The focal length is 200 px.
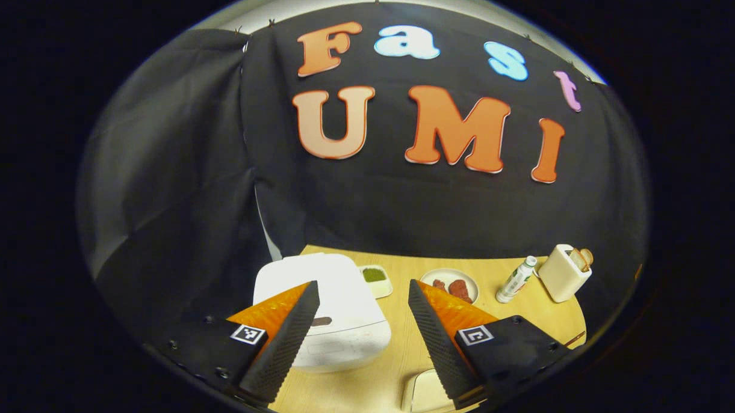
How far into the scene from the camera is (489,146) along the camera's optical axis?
514 mm

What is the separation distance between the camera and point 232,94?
57.7 cm

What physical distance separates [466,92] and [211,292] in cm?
132.4

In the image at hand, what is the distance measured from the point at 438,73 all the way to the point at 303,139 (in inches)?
23.49

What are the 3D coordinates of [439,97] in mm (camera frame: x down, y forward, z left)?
(-400, 497, -235)

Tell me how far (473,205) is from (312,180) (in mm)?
654

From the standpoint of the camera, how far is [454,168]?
58.6 centimetres

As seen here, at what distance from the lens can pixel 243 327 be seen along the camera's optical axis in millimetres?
62

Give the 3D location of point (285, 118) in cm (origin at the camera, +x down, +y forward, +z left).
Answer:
(-44.9, 71.5, 36.3)

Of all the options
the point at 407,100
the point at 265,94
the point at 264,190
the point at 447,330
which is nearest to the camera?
the point at 447,330

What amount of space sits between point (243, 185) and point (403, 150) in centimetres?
74.9

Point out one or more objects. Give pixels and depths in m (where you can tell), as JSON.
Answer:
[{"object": "pale tray", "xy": [427, 395]}, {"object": "wooden table", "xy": [400, 374]}, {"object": "bottle", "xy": [516, 280], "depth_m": 0.377}]

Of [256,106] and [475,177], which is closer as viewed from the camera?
[475,177]

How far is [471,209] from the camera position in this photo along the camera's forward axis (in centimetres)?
62.1

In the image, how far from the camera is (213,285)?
57.3 cm

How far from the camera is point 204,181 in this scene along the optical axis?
1.805 feet

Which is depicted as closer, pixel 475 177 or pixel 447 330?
pixel 447 330

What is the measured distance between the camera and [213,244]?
0.606m
